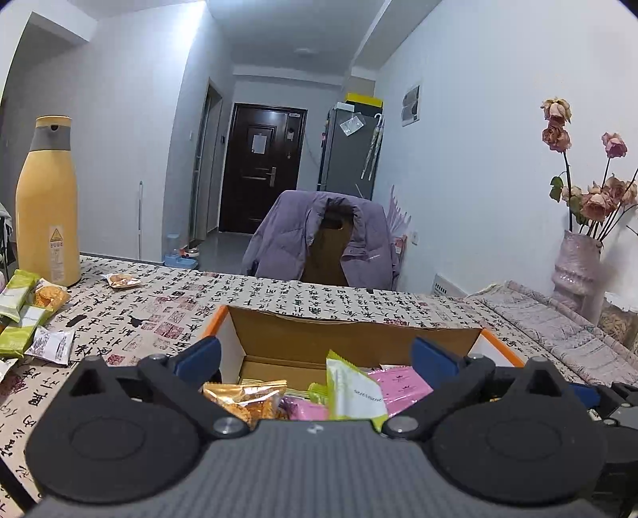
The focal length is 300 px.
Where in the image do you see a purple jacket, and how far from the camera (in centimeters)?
[291,232], 114.3 centimeters

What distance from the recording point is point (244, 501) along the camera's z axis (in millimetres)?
37

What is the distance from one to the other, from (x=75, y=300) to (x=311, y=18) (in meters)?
3.257

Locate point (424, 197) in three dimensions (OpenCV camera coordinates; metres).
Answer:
(0.698, -0.442, 1.814)

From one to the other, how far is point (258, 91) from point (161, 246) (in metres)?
3.035

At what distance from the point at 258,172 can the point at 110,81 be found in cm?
274.4

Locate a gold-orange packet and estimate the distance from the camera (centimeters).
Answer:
(247, 398), 18.7 centimeters

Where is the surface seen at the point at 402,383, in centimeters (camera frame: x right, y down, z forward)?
(8.3, 11.5, 26.8)

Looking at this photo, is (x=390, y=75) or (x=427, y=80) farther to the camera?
(x=390, y=75)

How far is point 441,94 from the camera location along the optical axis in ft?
5.165

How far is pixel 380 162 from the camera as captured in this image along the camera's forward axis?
2834 millimetres

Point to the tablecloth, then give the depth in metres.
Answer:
(159, 307), 0.421 metres

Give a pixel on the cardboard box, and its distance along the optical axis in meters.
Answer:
(398, 334), 0.335 meters

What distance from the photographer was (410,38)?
2.052 meters

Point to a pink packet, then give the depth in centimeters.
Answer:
[398, 384], 26.7 centimeters

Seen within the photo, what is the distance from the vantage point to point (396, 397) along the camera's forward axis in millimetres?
238

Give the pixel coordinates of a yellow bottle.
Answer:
(46, 203)

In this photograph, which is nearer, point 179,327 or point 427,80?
point 179,327

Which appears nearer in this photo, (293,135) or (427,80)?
(427,80)

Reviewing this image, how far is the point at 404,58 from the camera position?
2210 millimetres

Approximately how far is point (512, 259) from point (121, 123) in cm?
308.4

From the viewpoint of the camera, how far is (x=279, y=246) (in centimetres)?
113.9

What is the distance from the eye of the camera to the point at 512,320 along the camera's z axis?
552mm
